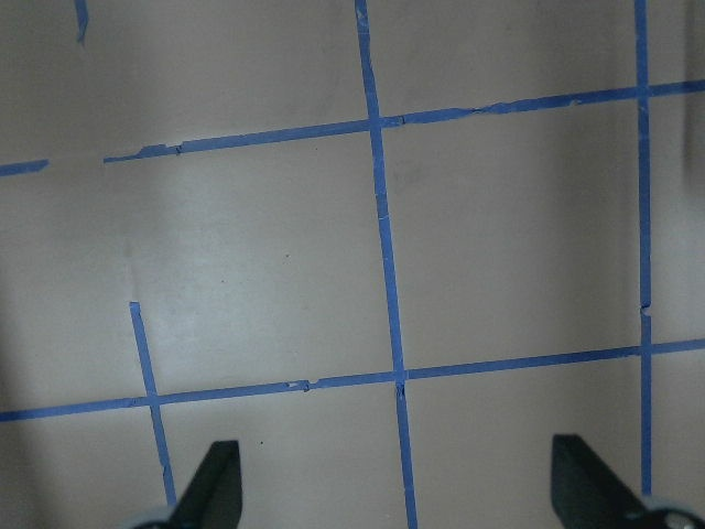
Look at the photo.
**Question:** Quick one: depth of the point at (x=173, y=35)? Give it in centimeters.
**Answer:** 44.8 centimeters

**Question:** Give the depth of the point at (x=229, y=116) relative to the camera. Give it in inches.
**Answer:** 18.1 inches

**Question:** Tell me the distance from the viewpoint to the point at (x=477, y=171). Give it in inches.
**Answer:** 18.3 inches

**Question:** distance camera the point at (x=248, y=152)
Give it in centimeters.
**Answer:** 46.5 centimeters

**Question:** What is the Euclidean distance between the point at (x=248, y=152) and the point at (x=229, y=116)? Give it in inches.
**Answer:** 1.4 inches

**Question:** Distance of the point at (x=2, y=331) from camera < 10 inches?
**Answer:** no

